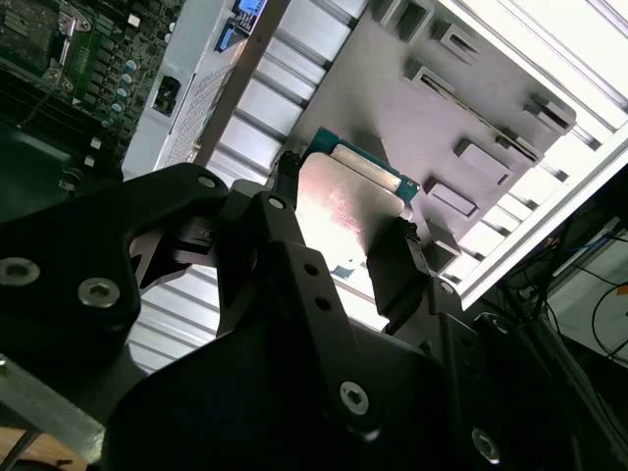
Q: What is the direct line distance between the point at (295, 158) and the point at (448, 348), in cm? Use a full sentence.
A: distance from the point at (295, 158) to the point at (448, 348) is roughly 8.7 centimetres
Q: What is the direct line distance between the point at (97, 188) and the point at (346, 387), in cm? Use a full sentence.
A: distance from the point at (97, 188) to the point at (346, 387) is roughly 36.5 centimetres
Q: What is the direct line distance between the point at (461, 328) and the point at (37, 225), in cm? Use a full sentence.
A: distance from the point at (461, 328) to the point at (37, 225) is roughly 9.4 centimetres
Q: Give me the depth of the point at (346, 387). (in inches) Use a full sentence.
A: The point at (346, 387) is at a depth of 2.5 inches.
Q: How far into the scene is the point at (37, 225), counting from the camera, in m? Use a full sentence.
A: The depth of the point at (37, 225) is 0.069 metres.
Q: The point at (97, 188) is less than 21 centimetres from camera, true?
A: no
